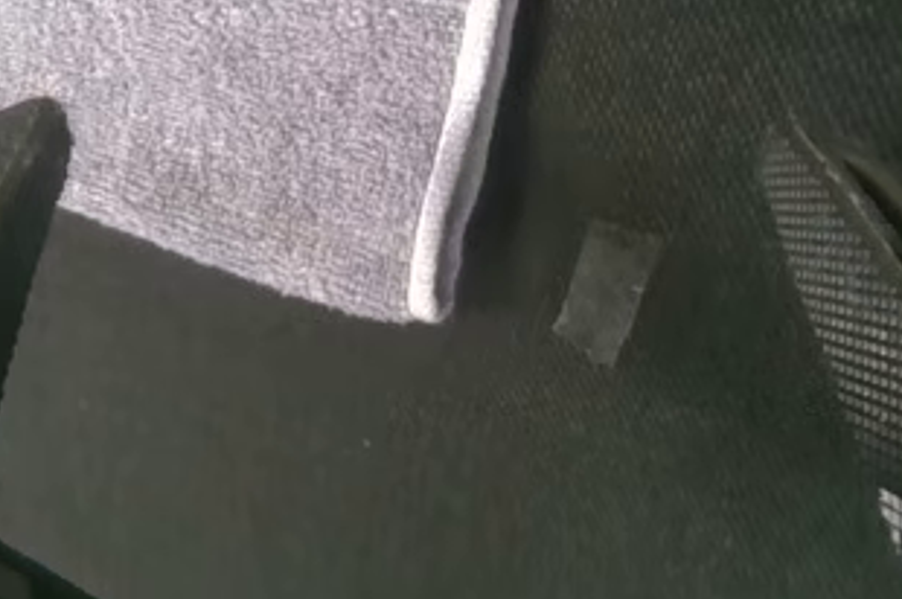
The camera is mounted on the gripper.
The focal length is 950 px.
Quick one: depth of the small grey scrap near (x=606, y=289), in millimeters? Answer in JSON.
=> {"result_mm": 188}
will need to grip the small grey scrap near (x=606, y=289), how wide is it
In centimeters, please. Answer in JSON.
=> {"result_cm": 1.3}
